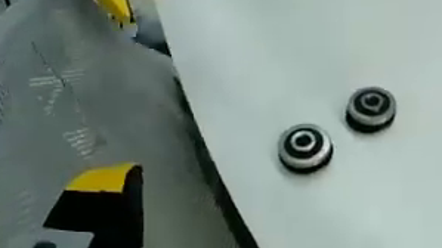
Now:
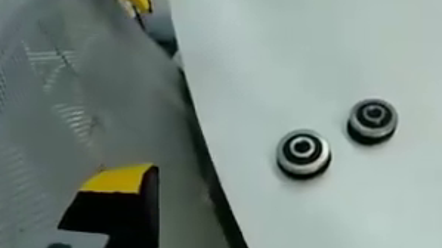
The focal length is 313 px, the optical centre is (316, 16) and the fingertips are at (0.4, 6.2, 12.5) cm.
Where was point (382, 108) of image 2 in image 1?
[379, 95]
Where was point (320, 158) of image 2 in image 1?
[321, 151]
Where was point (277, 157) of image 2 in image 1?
[279, 153]
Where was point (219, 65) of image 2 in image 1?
[211, 71]
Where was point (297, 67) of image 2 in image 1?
[291, 63]
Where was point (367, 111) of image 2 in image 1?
[365, 99]
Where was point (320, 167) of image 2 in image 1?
[322, 160]
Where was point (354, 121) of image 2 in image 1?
[352, 111]
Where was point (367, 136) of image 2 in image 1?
[367, 125]
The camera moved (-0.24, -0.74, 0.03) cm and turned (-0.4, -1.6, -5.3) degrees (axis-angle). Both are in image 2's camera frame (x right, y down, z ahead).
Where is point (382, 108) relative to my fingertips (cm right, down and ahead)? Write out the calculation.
Match in image 1: (379, 95)
Lens distortion: small
Corrected for the turn = (379, 95) rotated by (0.4, 1.6, 5.3) degrees = (380, 99)
Shift in y = 99 - 108 = -9 px, too small to triangulate
Depth ~ 26.3 cm
Right of the camera ~ 5.7 cm
Down from the camera ~ 8.1 cm
Offset = (right, down, depth) - fingertips = (5.7, 8.1, 26.3) - (0.4, 6.2, 12.5) = (5.3, 1.9, 13.8) cm
Would the fingertips close on that exact spot? no
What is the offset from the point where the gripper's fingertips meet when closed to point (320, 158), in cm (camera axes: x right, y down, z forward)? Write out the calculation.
Match in image 1: (321, 151)
Lens distortion: too large to triangulate
Depth ~ 22.3 cm
Right of the camera ~ 0.2 cm
Down from the camera ~ 10.9 cm
Offset = (right, down, depth) - fingertips = (0.2, 10.9, 22.3) - (0.4, 6.2, 12.5) = (-0.2, 4.7, 9.8) cm
Would the fingertips close on that exact spot? no
